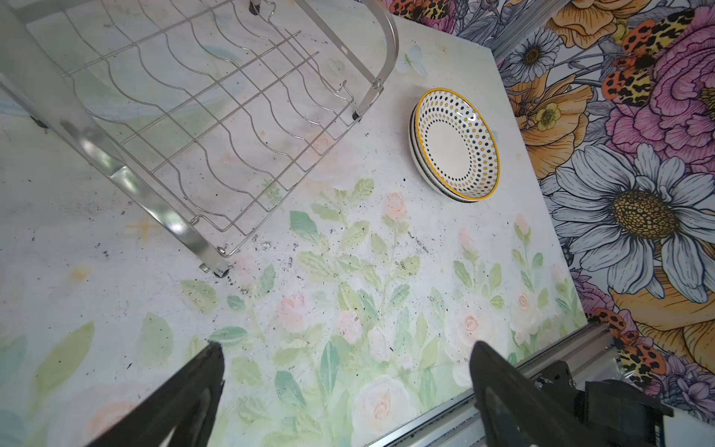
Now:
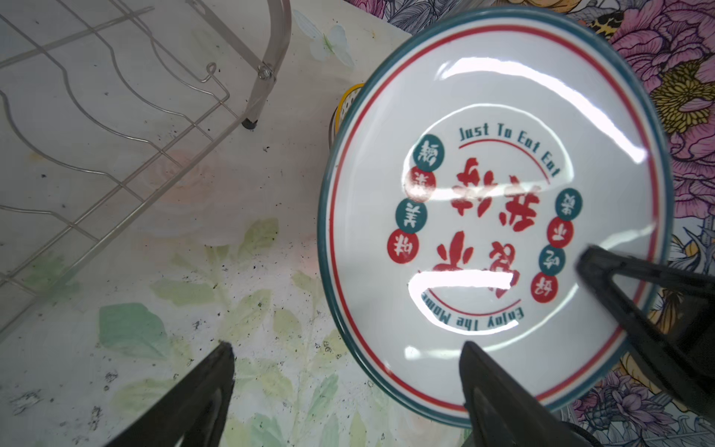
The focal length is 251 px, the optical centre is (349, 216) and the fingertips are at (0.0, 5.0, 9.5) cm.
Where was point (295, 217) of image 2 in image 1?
[383, 180]
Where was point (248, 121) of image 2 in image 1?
[357, 114]
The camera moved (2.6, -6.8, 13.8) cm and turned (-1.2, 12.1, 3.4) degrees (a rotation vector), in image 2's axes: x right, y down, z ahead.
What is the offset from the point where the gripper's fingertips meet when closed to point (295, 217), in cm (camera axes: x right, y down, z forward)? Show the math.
Same point in image 1: (383, 180)
Lens distortion: small, but non-square pixels can throw off triangulation
Estimated depth ≈ 28.6 cm
Right of the camera = (x − centre x) × depth ÷ focal length = (295 − 349) × 28.6 ÷ 251 = -6.2 cm
Down from the camera = (y − centre y) × depth ÷ focal length = (217 − 216) × 28.6 ÷ 251 = 0.1 cm
Offset = (right, down, depth) − fingertips = (-6.2, 0.1, 28.6) − (0.0, 5.0, 9.5) = (-6.2, -4.9, 19.1) cm
Between the fingers? no
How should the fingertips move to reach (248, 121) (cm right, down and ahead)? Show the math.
Same point in image 1: (357, 114)
Lens distortion: small
Without the rotation = (357, 114) rotated by (1.2, -12.1, -3.4) degrees = (297, 107)
Disparity in x = 297 − 248 = 49 px
Pixels from centre = 297 − 349 = -52 px
Depth = (focal length × move right − pixels from centre × move ahead) ÷ disparity = (251 × 2.6 − (-52) × 13.8) ÷ 49 = (652.6 − (-717.6)) ÷ 49 = 1370.2 ÷ 49 = 28.0 cm
Right of the camera ≈ -11.2 cm
Down from the camera ≈ -10.0 cm
Offset = (right, down, depth) − fingertips = (-11.2, -10.0, 28.0) − (0.0, 5.0, 9.5) = (-11.2, -15.0, 18.5) cm
Between the fingers? no
